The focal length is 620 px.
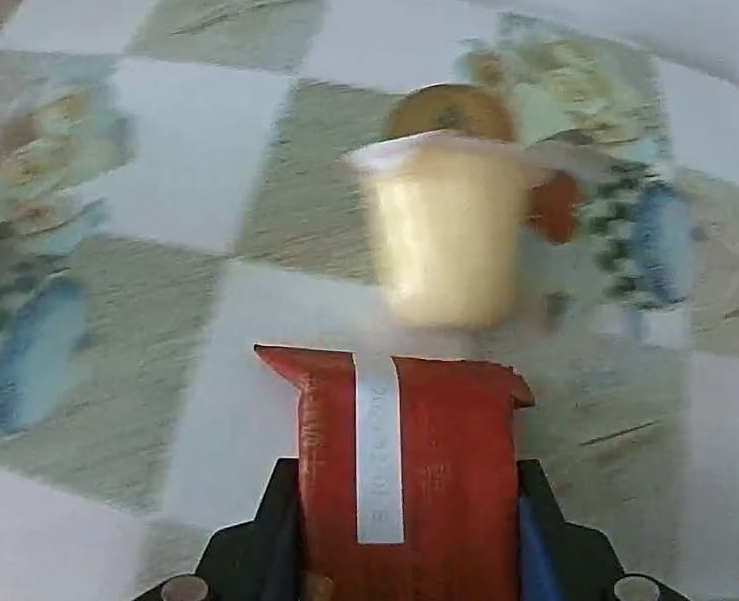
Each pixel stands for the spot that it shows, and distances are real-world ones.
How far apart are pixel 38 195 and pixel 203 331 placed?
0.226ft

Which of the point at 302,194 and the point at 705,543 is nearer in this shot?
the point at 705,543

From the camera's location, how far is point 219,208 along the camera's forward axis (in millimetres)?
158

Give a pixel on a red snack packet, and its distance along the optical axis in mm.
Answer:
[415,492], 102 mm

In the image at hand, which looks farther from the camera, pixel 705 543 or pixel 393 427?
pixel 705 543

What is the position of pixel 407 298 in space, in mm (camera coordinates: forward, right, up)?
(132, 8, 0)

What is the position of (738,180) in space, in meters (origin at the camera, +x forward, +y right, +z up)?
(0.182, 0.126, 0.043)

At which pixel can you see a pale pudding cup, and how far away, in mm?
(445, 224), 125 mm

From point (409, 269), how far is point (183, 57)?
0.377 ft

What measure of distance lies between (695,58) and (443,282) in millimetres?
196

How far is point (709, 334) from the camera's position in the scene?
154 millimetres

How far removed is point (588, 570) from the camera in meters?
0.08

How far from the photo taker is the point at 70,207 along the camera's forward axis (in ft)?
0.51

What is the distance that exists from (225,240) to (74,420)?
59mm

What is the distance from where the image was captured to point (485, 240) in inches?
4.98

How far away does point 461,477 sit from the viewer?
0.338 ft

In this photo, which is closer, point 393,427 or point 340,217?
point 393,427

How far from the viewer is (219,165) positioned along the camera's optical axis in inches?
6.50

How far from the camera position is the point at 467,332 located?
0.484 ft
